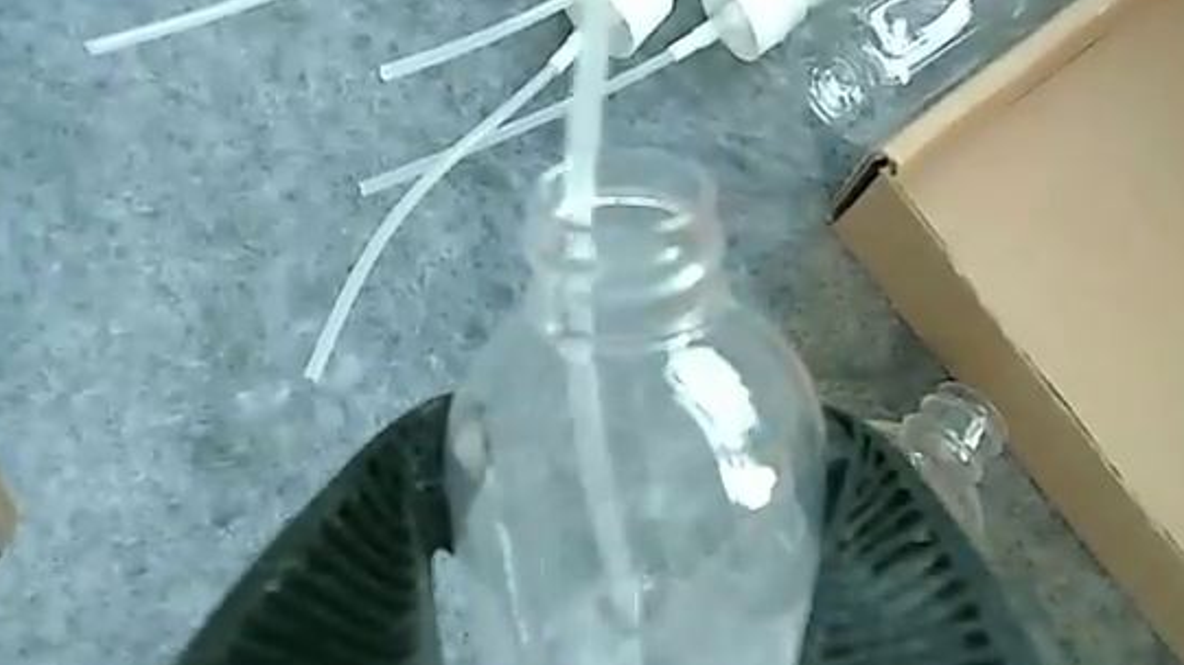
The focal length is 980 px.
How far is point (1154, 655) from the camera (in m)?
0.222
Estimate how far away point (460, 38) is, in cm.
24.4
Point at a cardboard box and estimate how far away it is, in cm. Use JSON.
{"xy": [1104, 230], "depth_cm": 25.1}
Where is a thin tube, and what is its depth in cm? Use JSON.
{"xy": [563, 55], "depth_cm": 24.4}
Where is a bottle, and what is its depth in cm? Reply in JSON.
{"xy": [635, 537], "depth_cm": 10.7}
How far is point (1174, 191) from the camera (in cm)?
25.7
